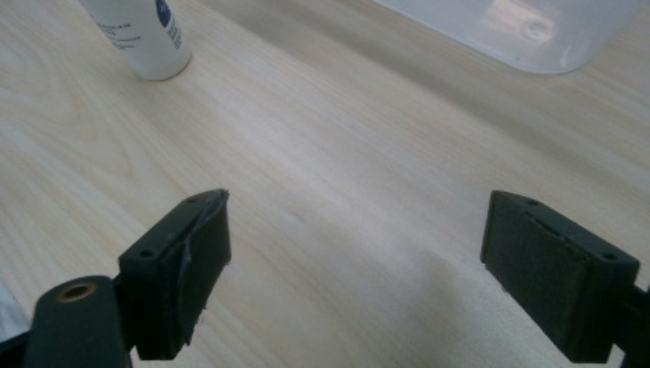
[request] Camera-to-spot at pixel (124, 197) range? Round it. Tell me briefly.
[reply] 6 in.
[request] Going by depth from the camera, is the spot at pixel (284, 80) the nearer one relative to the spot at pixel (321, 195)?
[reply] no
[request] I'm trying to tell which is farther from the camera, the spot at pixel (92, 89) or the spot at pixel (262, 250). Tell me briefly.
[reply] Probably the spot at pixel (92, 89).
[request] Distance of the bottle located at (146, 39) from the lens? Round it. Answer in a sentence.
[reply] I'd estimate 6 in.
